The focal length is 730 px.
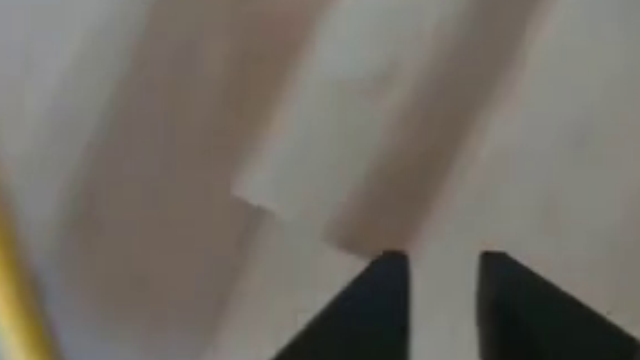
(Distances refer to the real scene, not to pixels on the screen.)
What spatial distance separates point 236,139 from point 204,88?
0.044ft

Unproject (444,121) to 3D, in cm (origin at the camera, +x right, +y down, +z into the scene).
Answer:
(2.9, -1.4, 16.7)

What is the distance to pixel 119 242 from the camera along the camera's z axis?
0.165 m

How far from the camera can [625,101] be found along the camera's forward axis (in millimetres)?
169

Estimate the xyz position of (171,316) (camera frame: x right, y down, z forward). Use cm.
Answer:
(-3.3, 3.0, 16.7)

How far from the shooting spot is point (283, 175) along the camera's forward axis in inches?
6.54

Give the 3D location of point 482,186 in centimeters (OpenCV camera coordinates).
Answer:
(3.8, 0.2, 16.8)

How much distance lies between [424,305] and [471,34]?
0.211 ft

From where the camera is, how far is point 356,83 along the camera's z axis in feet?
0.544

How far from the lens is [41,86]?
163mm

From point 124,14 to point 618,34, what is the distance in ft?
0.376

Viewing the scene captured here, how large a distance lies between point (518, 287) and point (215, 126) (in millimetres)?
93

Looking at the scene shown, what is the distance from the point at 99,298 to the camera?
16.6cm

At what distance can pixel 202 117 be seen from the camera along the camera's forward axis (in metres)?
0.165

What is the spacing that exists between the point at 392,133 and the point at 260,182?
3.2 centimetres

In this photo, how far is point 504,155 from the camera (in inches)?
6.62

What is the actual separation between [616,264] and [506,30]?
0.063 m

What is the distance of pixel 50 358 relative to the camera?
0.544ft
